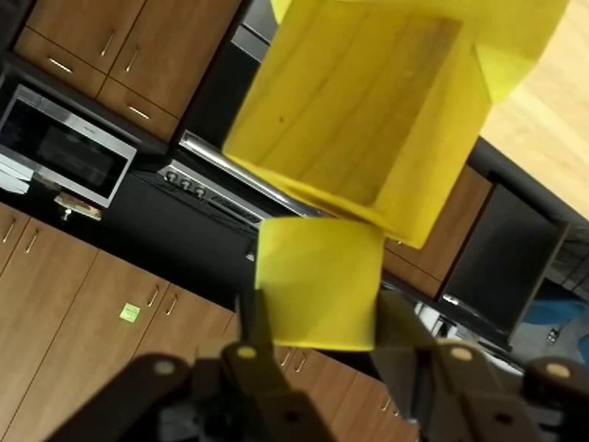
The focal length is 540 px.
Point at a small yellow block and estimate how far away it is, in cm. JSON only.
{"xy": [320, 286], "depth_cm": 15.5}
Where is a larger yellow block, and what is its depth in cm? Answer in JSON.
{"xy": [342, 105], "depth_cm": 14.0}
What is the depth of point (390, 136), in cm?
13.3
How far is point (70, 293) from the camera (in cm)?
259.3
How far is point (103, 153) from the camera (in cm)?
249.1
